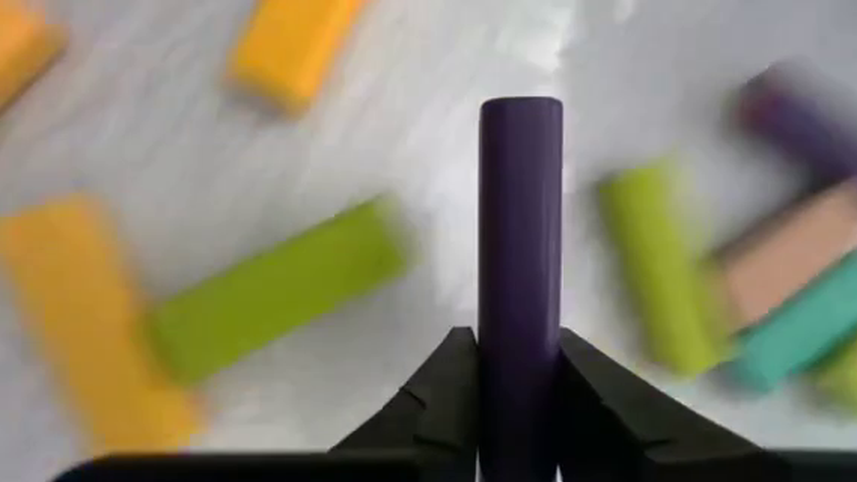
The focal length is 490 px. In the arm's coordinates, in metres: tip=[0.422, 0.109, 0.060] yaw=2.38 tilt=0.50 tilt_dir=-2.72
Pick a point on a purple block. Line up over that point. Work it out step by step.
Purple block: pixel (518, 243)
Spot straight below the gripper: (501, 357)
Offset right in the image ≈ -0.005 m (measured in the arm's xy plane; from this camera angle, the point appears right of the landing spot)
Offset up in the image ≈ 0.021 m
Image right, in the arm's axes = (cos(yaw), sin(yaw)) = (cos(2.38), sin(2.38)) = (-0.724, 0.690)
Image up, in the arm's axes = (-sin(yaw), cos(yaw)) = (-0.690, -0.724)
Move = offset right × image right + offset up × image up = -0.005 × (-0.724, 0.690) + 0.021 × (-0.690, -0.724) = (-0.011, -0.019) m
Target = tip + move = (0.422, 0.109) + (-0.011, -0.019) = (0.411, 0.090) m
Length of the move = √((-0.011)² + (-0.019)²) = 0.022 m
Lined up before the move (within 0.02 m)? 0.022 ≥ 0.02, so no
